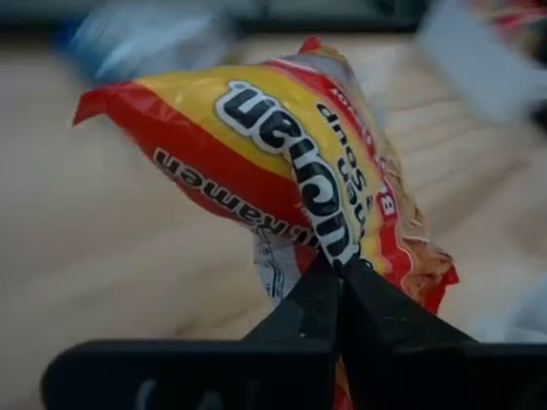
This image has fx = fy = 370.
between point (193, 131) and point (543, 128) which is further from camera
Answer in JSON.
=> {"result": "point (543, 128)"}
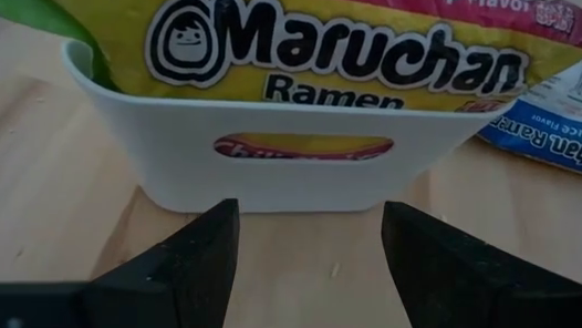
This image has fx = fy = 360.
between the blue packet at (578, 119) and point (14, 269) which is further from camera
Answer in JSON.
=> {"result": "blue packet at (578, 119)"}
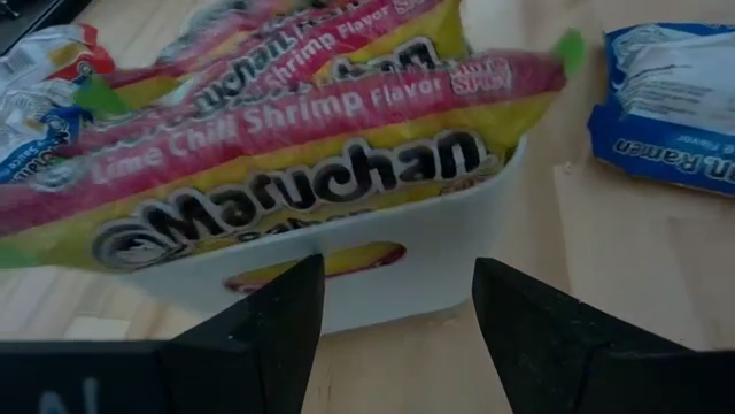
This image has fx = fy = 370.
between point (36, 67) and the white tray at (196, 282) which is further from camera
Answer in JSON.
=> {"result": "point (36, 67)"}
